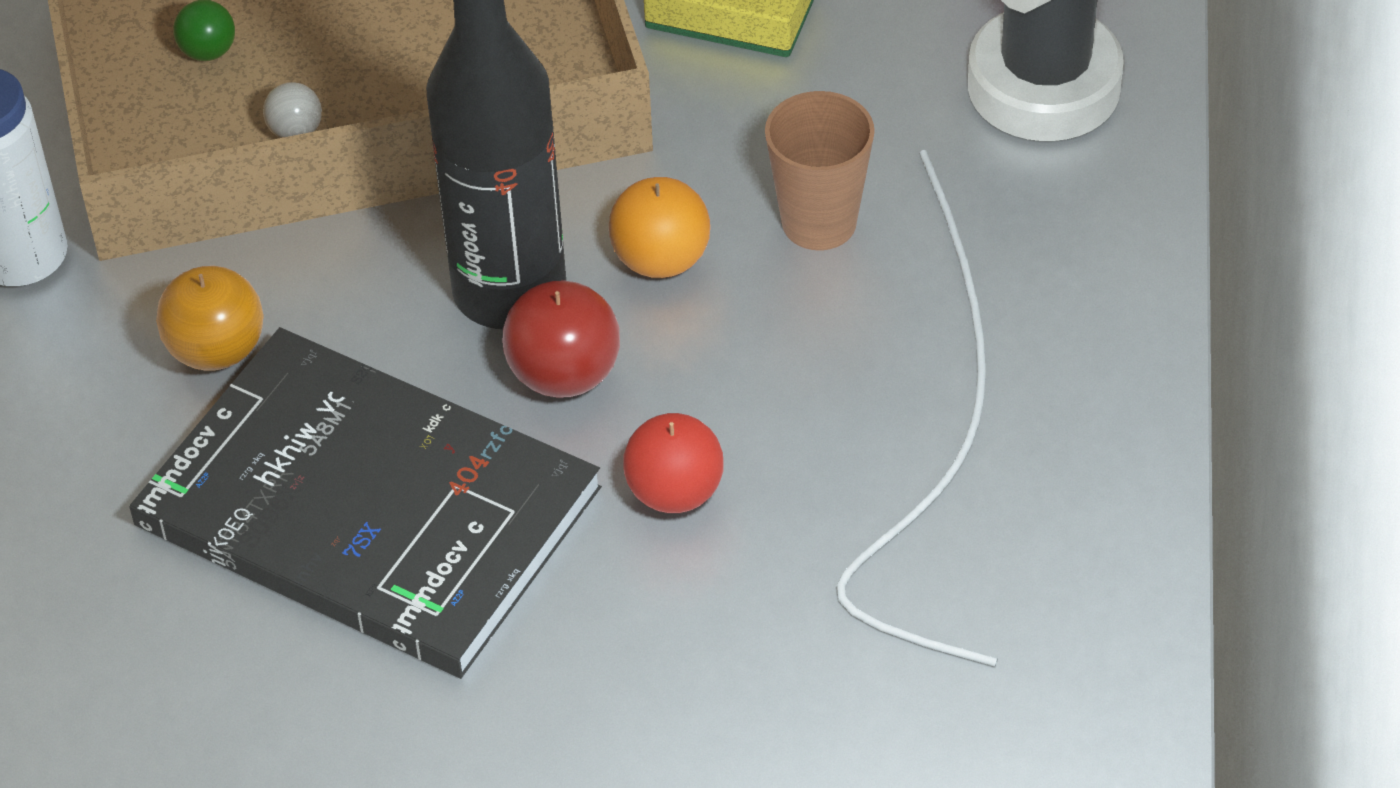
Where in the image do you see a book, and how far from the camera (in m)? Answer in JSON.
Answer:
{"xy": [368, 500], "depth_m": 1.993}

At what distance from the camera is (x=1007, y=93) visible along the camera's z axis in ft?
7.150

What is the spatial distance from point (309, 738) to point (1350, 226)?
2.226ft

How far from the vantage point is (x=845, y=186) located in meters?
2.087

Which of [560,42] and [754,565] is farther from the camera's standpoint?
[560,42]

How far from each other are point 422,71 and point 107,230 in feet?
0.852

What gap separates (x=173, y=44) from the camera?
2.275m

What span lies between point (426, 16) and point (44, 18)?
0.274 m

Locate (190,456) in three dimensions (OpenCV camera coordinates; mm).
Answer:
(-319, 39, 2019)

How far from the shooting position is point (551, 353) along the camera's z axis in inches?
79.41

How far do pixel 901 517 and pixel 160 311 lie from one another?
0.491 m

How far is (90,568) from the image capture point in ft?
6.530

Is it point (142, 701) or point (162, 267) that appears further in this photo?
point (162, 267)

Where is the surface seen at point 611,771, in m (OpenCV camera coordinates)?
(-0.052, 0.221, 1.887)

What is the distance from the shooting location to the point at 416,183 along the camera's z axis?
2.169m

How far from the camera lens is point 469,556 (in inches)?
77.32

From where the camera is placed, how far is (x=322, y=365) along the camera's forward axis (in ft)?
6.768

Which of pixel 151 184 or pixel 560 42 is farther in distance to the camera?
pixel 560 42
